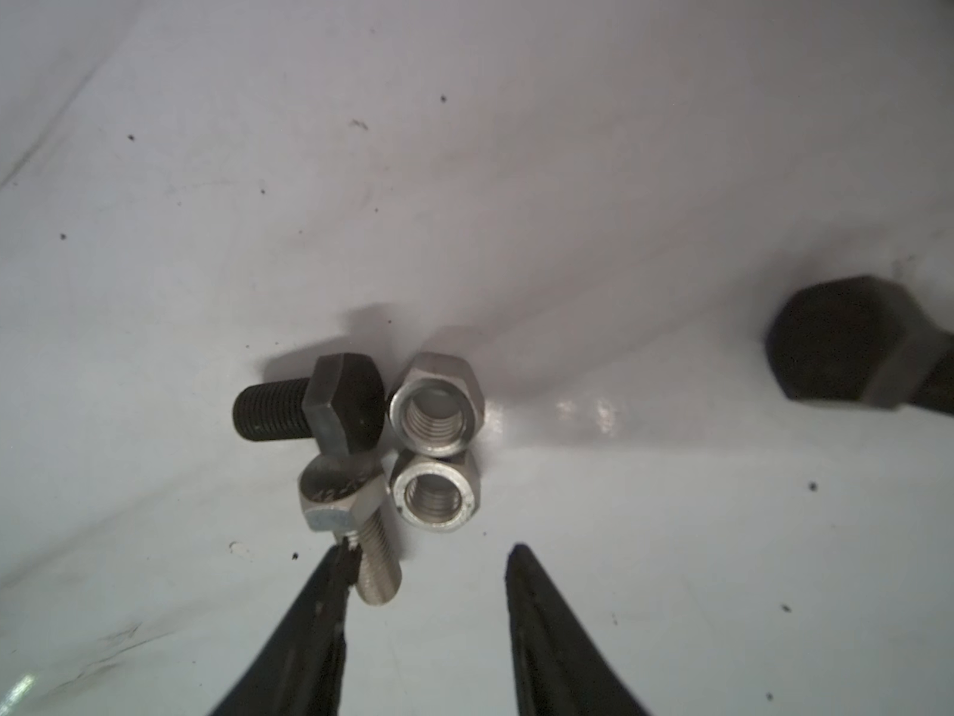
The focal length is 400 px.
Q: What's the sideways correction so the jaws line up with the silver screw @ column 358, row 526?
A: Left 1.7 centimeters
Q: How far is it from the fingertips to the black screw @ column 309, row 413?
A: Approx. 4.3 centimeters
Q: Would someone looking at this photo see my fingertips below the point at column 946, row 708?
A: No
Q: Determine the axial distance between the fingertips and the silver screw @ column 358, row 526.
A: Approx. 1.5 centimeters
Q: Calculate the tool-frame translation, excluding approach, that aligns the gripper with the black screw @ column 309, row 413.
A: Left 2.6 centimeters and up 3.0 centimeters
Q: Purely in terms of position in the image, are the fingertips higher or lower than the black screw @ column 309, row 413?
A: Lower
